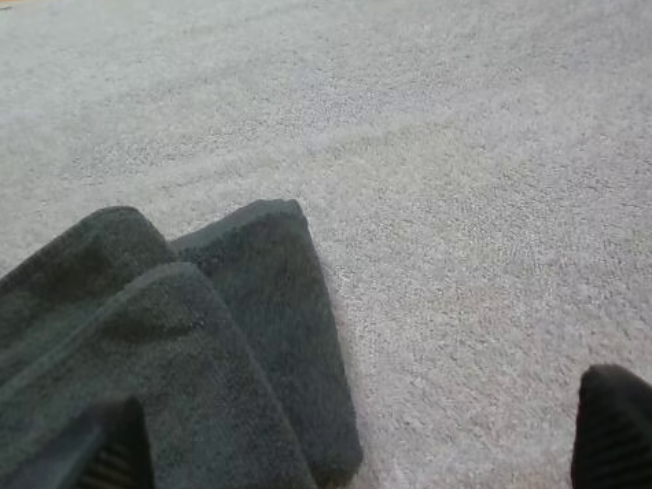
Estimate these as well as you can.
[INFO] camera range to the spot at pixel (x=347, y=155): 38.0 cm
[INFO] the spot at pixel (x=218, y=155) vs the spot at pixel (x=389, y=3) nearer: The spot at pixel (x=218, y=155)
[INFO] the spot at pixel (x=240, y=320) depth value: 29.8 cm
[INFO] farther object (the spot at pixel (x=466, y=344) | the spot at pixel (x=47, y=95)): The spot at pixel (x=47, y=95)
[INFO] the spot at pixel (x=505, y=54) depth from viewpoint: 40.9 cm
